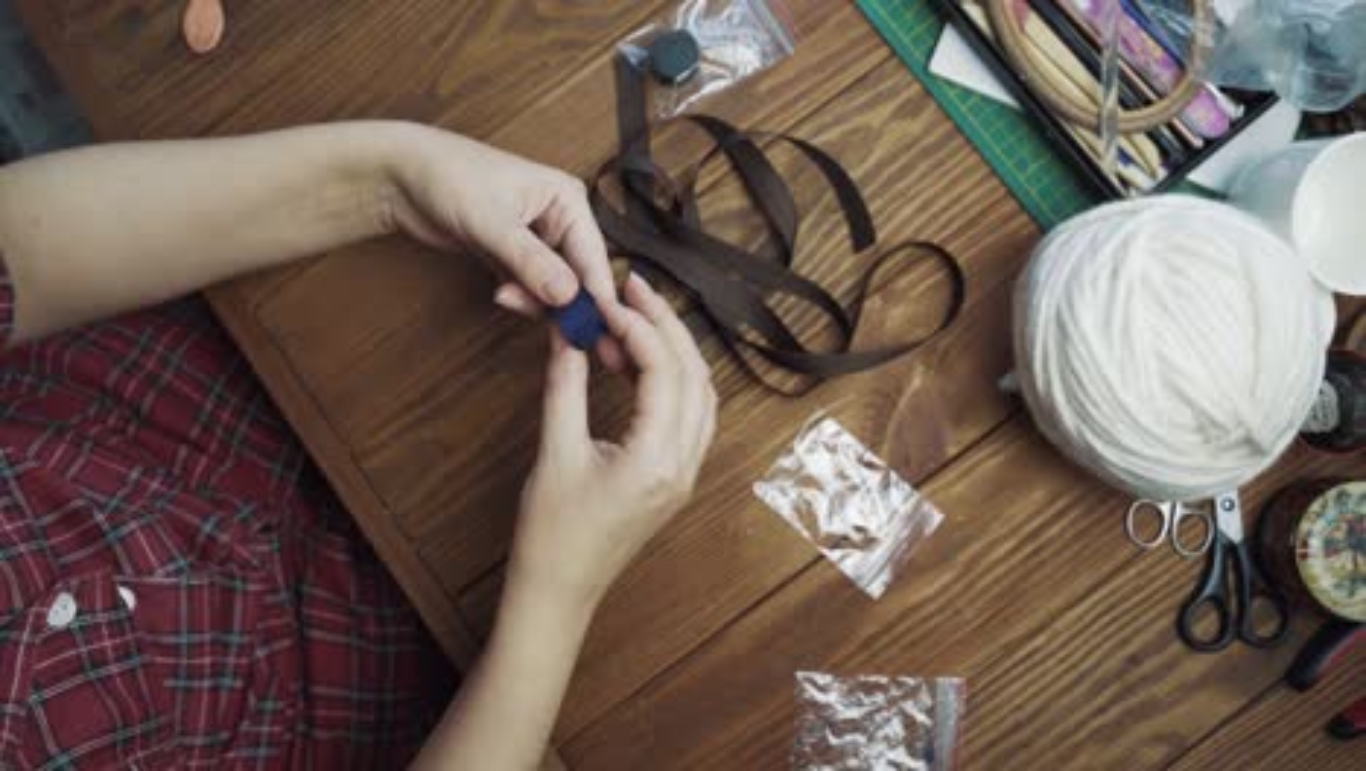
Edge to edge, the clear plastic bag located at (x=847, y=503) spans 0.056 m.
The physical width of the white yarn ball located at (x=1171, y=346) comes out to 0.145 m.
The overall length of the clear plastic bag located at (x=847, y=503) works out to 0.085 m.
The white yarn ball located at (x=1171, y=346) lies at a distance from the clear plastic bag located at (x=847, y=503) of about 0.191 m.
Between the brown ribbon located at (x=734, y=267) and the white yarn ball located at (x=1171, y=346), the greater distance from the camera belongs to the brown ribbon.
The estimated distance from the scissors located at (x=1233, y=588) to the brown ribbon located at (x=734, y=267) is 0.314 m.
